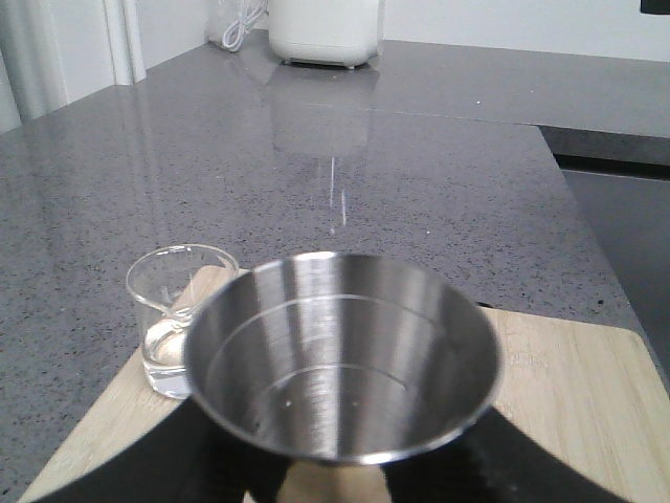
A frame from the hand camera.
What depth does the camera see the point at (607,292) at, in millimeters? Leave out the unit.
377
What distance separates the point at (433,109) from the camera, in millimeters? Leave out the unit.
761
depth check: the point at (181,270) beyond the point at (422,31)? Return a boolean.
false
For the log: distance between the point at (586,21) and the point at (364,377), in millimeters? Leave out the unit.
1259
